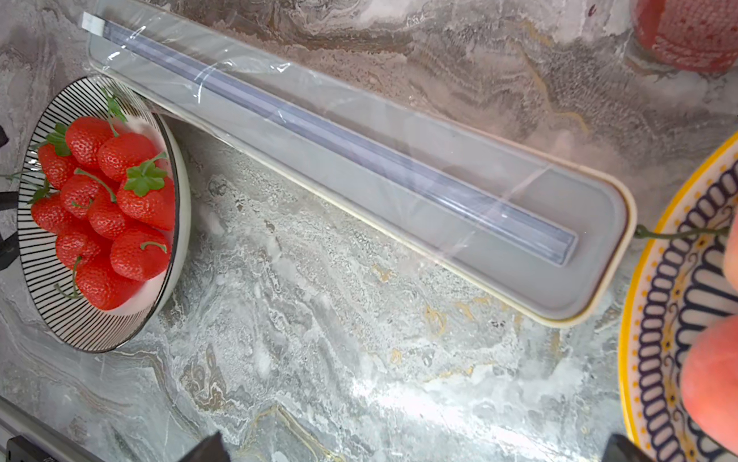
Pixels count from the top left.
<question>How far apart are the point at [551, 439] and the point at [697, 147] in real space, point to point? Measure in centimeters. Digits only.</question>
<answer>14.5</answer>
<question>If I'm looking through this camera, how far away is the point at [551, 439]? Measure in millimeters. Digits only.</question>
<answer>181</answer>
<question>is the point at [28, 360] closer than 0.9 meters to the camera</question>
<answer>yes</answer>
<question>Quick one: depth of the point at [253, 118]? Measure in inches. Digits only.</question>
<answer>9.0</answer>
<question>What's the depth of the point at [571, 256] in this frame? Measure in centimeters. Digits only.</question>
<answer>13.1</answer>
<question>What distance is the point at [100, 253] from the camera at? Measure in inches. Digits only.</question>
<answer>13.0</answer>
